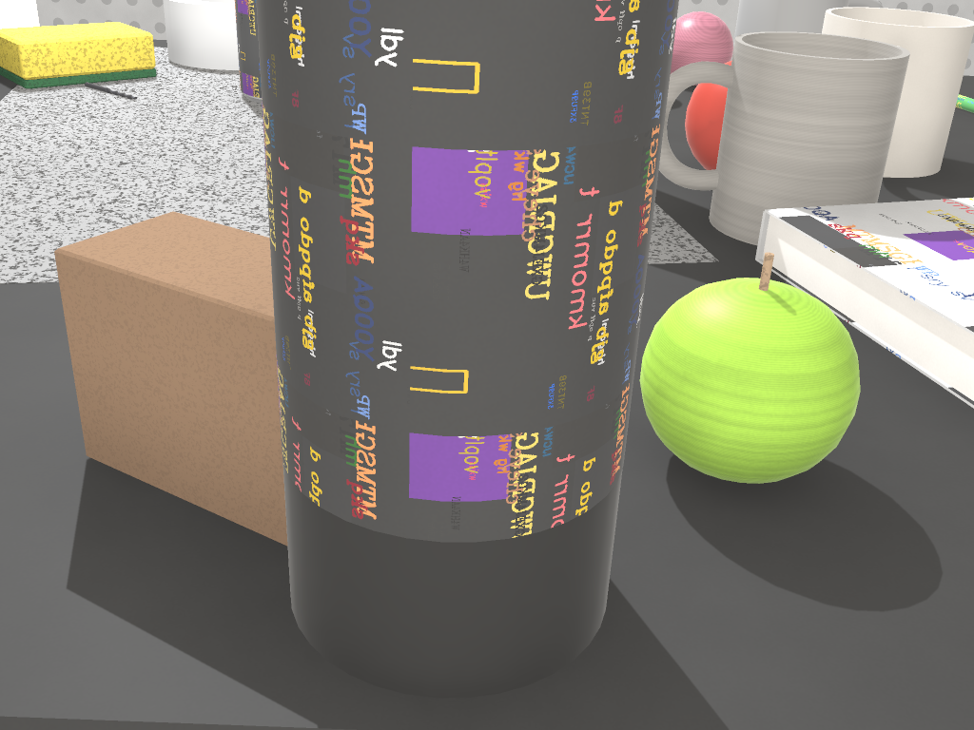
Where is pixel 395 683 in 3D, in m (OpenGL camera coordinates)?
(-0.019, -0.067, -0.212)

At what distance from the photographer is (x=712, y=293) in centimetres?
27.8

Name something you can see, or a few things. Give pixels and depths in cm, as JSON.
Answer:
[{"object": "mug", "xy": [793, 124], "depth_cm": 44.7}]

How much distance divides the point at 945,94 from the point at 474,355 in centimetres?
50.7

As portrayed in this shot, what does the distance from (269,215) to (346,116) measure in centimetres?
3.6

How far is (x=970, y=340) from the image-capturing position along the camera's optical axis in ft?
1.114

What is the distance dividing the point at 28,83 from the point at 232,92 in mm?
139

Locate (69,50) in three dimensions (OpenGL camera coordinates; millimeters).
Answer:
(-295, 222, -717)

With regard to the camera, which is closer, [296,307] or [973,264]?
[296,307]

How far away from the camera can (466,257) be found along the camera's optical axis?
0.552ft

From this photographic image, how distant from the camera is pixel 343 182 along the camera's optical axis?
0.168 meters

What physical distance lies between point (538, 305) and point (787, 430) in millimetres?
114

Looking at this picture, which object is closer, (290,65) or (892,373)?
(290,65)

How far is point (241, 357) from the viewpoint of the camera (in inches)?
9.35

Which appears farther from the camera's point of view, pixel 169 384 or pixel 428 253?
pixel 169 384

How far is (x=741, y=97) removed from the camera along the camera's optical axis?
46.3 cm

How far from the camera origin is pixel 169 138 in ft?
1.990

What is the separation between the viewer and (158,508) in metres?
0.268
